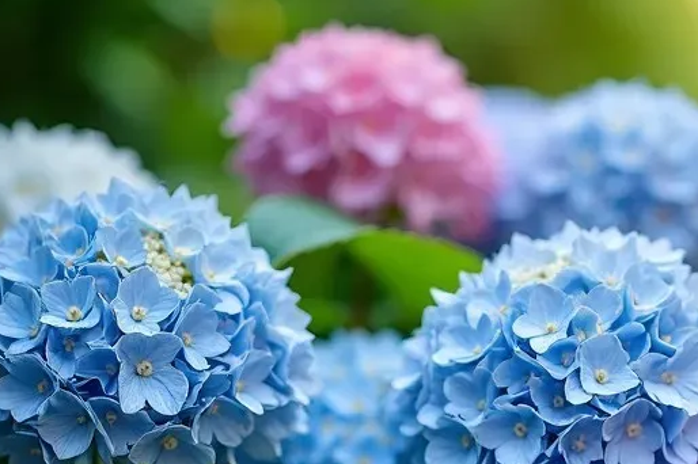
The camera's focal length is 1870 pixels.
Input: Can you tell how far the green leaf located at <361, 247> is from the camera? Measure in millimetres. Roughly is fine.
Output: 941 mm
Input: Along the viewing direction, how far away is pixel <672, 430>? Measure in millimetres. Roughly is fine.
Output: 804 mm
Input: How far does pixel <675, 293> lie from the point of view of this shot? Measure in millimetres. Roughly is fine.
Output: 813 mm
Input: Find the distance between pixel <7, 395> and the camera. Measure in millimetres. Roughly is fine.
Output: 784 mm
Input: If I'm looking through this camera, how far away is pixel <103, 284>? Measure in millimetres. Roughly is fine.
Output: 785 mm
